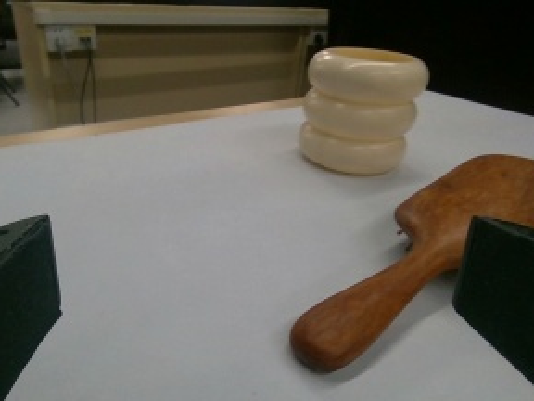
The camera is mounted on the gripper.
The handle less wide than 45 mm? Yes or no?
Yes.
